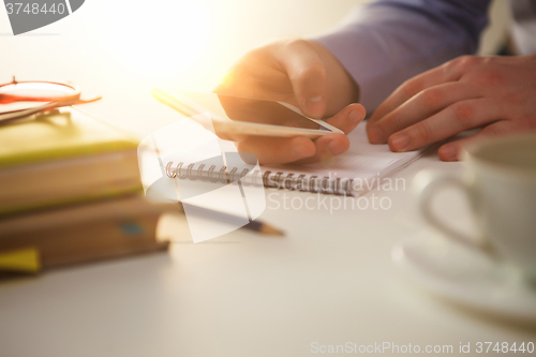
Measured in 3D, the distance from the spiral notebook located at (307, 177) to the notebook spiral binding located at (262, 178) is 1.2 inches.
